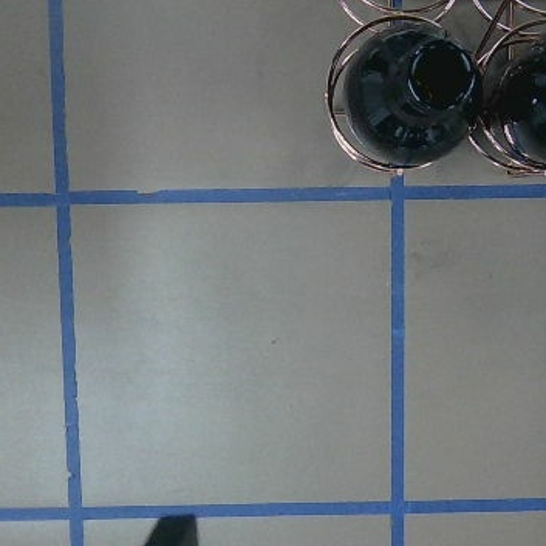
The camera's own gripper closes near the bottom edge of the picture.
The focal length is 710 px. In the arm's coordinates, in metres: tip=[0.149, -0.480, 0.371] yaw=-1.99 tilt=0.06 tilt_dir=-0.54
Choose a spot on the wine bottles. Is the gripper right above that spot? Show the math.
Wine bottles: pixel (385, 104)
Where the gripper would land: (374, 321)
Gap right in the image ≈ 0.003 m
Gap up in the image ≈ 0.126 m
Image right, in the arm's axes = (cos(yaw), sin(yaw)) = (cos(-1.99), sin(-1.99)) = (-0.407, -0.913)
Image up, in the arm's axes = (-sin(yaw), cos(yaw)) = (0.913, -0.407)
Move = gap right × image right + gap up × image up = 0.003 × (-0.407, -0.913) + 0.126 × (0.913, -0.407) = (0.114, -0.054) m
Goal = tip + move = (0.149, -0.480) + (0.114, -0.054) = (0.263, -0.534) m
Distance to move = √(0.114² + (-0.054)²) = 0.126 m
Lined up (within 0.02 m)? 0.126 ≥ 0.02, so no
